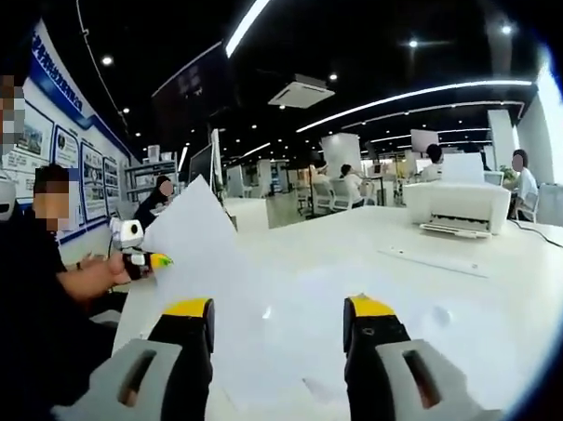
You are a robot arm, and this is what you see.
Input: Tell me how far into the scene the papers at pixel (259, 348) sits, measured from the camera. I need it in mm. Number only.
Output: 190
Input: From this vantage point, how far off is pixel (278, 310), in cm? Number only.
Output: 26.7
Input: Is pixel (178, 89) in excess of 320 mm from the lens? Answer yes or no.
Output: yes
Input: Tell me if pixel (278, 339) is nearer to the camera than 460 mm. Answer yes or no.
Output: yes
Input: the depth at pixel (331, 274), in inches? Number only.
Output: 14.3
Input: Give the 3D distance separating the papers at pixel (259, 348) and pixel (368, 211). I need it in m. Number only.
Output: 0.874
